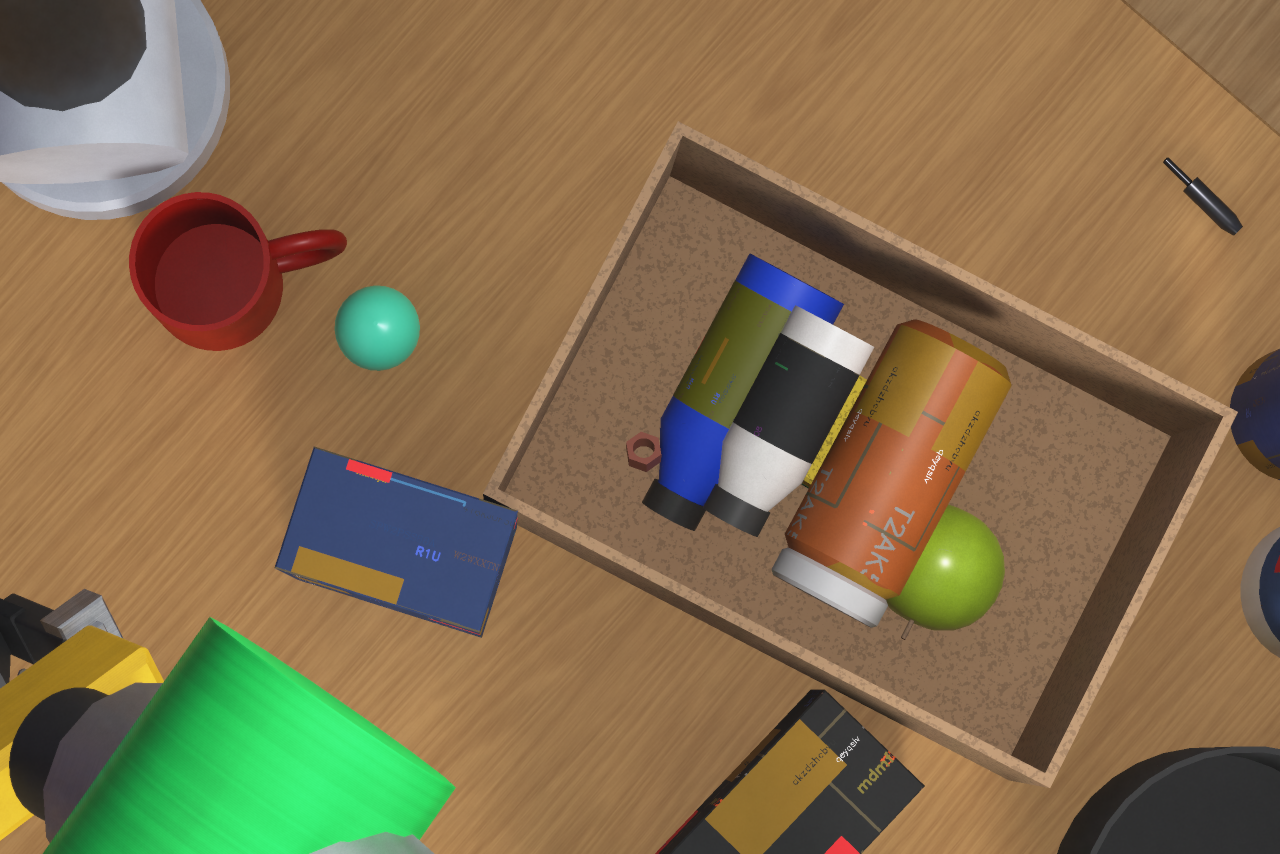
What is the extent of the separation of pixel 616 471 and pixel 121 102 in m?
0.32

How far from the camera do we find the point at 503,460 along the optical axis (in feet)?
4.77

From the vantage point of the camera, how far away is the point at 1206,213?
1595mm

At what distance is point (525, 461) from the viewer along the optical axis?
157.3cm

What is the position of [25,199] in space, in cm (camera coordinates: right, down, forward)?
(-31.1, -11.5, 156.5)

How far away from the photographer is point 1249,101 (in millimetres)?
2459

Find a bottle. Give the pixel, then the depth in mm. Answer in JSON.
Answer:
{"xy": [785, 418], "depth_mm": 1464}

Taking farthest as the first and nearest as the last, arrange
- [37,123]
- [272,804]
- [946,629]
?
1. [946,629]
2. [37,123]
3. [272,804]

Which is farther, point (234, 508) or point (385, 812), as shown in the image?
point (234, 508)

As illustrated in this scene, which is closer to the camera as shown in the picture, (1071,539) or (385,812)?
(385,812)

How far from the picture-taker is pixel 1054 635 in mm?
1577

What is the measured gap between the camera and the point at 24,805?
3.973 ft

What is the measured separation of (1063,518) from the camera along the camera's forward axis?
5.190 feet

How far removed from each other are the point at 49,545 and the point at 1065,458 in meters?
0.52

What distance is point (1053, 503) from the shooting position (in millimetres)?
1582

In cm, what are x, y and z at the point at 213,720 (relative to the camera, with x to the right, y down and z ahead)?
(-15.0, 10.3, 108.8)

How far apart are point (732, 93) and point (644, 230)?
0.280 ft

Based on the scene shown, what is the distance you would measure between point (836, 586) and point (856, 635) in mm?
117
